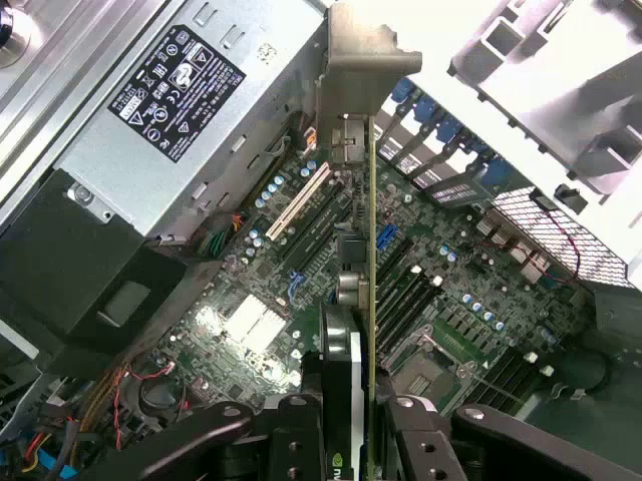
**Question:** Please estimate how far the spot at pixel <538, 360> lies from the motherboard at <461, 290>.
**Answer:** 10.5 centimeters

**Question:** What distance is the motherboard at <461, 290> from the camera at?
**Answer:** 37.4 centimeters

**Question:** Quick one: depth of the spot at pixel <446, 309>?
**Answer:** 37.5 centimeters

**Question:** what is distance of the spot at pixel <338, 334> to the camera
**Answer:** 12.7 centimeters

